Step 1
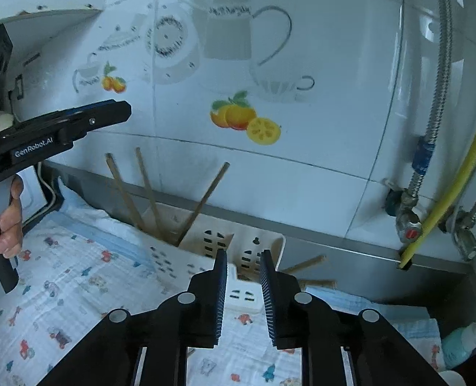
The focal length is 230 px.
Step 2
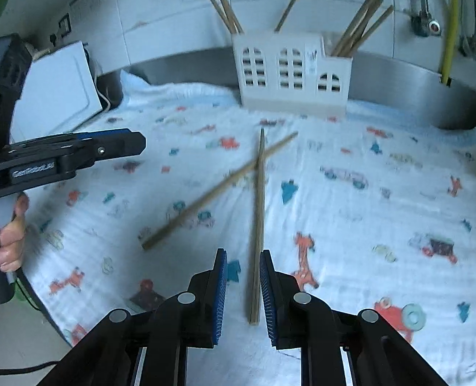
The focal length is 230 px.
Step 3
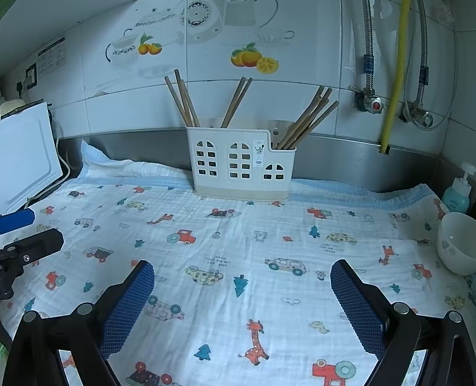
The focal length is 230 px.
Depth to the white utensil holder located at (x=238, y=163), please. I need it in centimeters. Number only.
39.5
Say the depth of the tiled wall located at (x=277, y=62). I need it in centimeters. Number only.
40.1
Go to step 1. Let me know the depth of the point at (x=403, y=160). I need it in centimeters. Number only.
23.7
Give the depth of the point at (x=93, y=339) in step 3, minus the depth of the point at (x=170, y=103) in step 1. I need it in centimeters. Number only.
-26.0
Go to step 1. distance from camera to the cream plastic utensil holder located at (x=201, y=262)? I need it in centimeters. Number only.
25.8
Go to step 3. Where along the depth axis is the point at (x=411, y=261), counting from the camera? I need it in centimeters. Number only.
26.5
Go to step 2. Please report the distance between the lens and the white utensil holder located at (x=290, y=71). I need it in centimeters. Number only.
30.8
